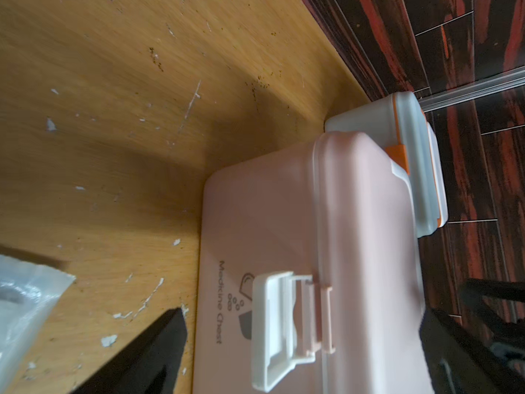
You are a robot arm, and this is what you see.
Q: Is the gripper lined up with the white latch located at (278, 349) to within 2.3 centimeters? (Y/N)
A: N
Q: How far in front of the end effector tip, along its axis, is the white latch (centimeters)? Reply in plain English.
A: 1.4 centimeters from the fingertips.
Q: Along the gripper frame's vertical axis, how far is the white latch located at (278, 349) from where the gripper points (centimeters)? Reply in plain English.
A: It's 4.1 centimeters down in the gripper's frame.
